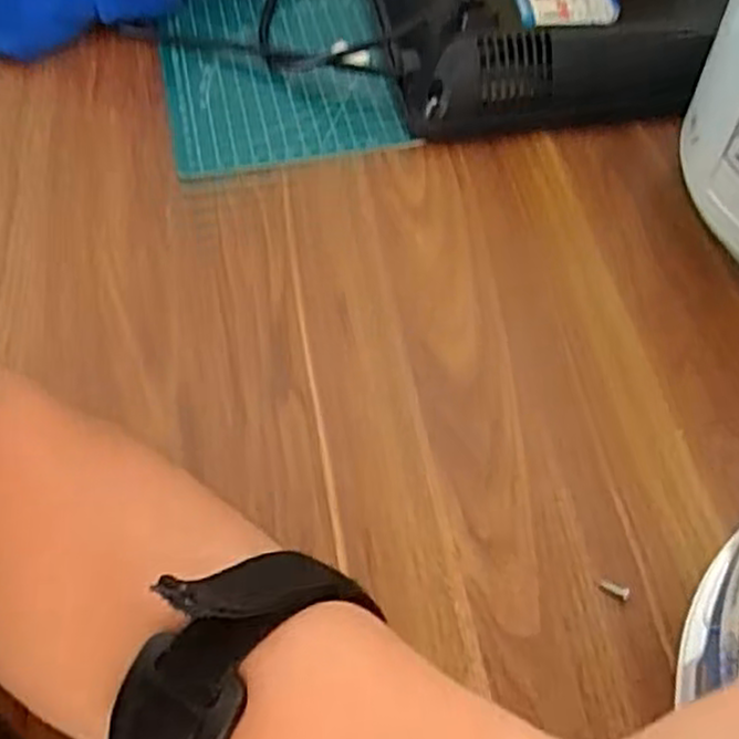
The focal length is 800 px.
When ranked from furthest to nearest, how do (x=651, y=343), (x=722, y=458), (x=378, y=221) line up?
(x=378, y=221) → (x=651, y=343) → (x=722, y=458)

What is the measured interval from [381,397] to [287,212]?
0.425ft

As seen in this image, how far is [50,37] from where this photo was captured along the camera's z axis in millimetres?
564

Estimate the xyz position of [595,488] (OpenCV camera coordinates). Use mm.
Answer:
(104, 54, 367)

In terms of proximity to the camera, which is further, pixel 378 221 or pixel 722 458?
pixel 378 221

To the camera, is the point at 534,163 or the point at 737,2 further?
the point at 534,163

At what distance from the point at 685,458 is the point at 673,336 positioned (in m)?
0.07

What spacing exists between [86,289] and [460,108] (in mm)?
240

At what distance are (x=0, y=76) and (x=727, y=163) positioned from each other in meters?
0.45

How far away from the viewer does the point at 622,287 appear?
427mm

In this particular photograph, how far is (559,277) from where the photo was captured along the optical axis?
43.1cm

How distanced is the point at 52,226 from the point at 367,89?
20.4 centimetres

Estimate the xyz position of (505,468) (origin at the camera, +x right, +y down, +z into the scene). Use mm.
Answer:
(63, 45, 373)

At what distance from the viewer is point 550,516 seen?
35.9 cm

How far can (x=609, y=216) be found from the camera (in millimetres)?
453

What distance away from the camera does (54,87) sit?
1.685 feet

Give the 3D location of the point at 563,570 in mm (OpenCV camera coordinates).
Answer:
(83, 84, 344)

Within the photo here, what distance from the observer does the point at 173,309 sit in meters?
0.43

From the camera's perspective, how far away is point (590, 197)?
1.509ft

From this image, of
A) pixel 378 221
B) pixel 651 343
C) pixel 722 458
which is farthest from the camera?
pixel 378 221

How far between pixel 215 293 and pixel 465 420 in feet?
0.49

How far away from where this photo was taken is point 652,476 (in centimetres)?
36.9

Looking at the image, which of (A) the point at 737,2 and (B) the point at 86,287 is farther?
(B) the point at 86,287
